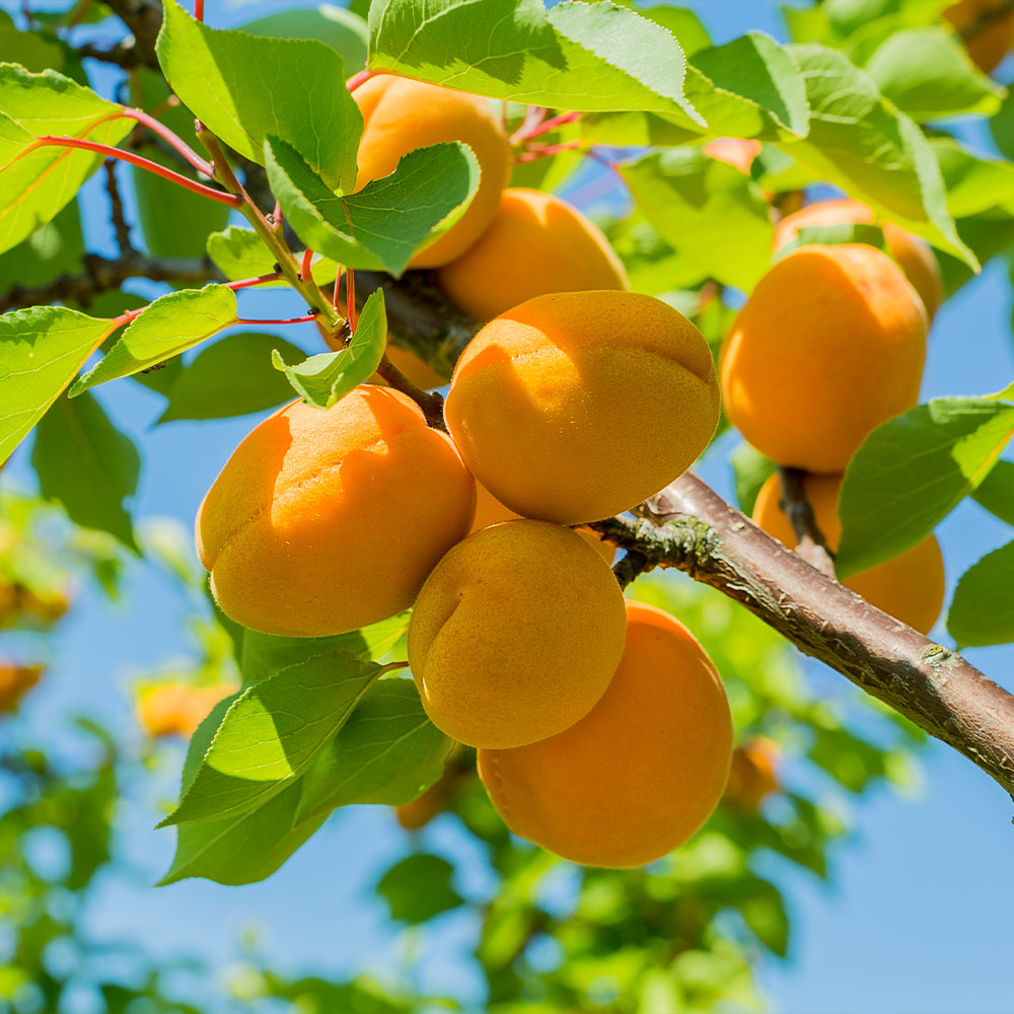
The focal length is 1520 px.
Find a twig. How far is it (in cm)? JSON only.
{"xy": [804, 522], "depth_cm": 35.8}
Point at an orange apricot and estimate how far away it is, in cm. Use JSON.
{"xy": [333, 514], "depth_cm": 25.3}
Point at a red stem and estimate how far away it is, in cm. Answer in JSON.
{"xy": [134, 160], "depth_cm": 29.0}
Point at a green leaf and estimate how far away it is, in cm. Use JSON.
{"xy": [275, 736], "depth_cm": 27.1}
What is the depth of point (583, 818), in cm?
28.7
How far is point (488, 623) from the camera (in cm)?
24.9
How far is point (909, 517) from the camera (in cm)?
32.6
